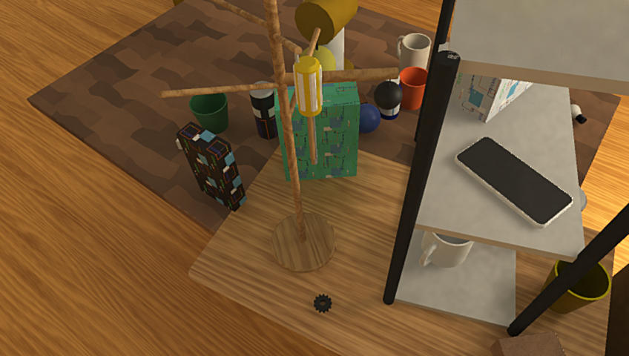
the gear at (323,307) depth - 0.719 m
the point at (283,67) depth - 0.473 m
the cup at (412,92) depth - 0.955 m
